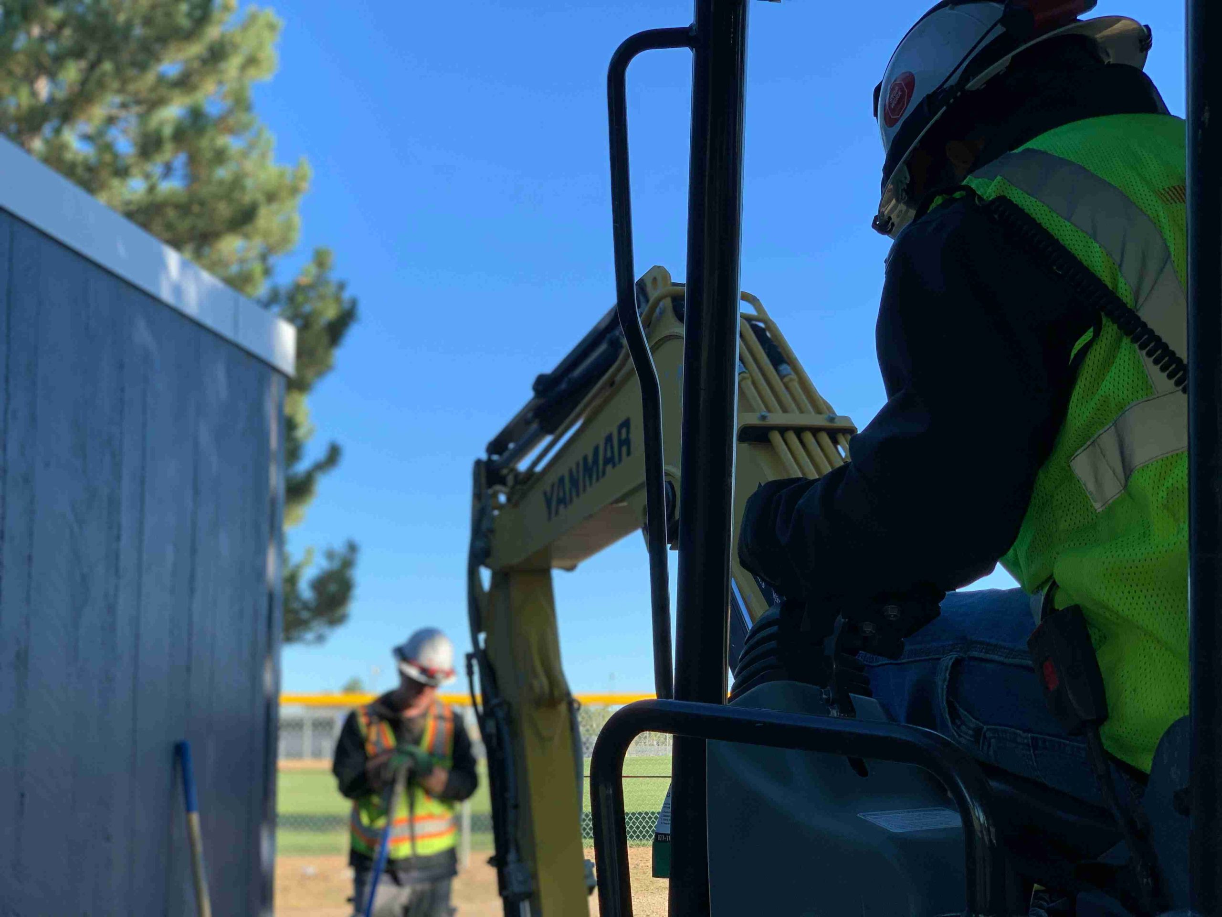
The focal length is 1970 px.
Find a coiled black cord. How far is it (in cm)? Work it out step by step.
Position in the image: (1087, 285)
Endpoints: (964, 185), (1187, 378)
Apparent size = √((1187 - 964)² + (378 - 185)²) = 295 px
Actual size ≈ 29.7 cm
Depth = focal length × actual size / apparent size = 1970 × 29.7 / 295 = 198.3 cm
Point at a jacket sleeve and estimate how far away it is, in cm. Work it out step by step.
Position in the image: (934, 424)
Endpoints: (831, 601), (1026, 256)
Apparent size = √((1026 - 831)² + (601 - 256)²) = 396 px
Actual size ≈ 41.9 cm
Depth = focal length × actual size / apparent size = 1970 × 41.9 / 396 = 208.4 cm
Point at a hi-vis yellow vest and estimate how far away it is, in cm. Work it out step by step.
Position in the image: (1118, 418)
Endpoints: (1103, 120), (1138, 765)
Apparent size = √((1138 - 1103)² + (765 - 120)²) = 646 px
Actual size ≈ 65.6 cm
Depth = focal length × actual size / apparent size = 1970 × 65.6 / 646 = 200.0 cm
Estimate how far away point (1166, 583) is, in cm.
192.7
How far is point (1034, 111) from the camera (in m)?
2.268
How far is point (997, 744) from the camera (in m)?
2.167
